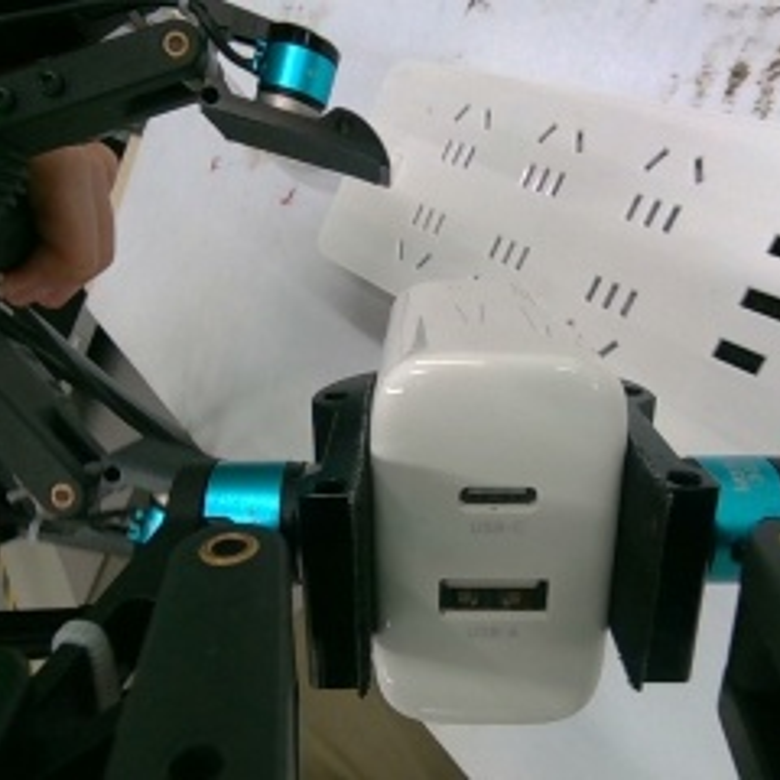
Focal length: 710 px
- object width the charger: 2.9cm.
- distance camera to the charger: 8.6cm.
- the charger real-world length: 5.5cm.
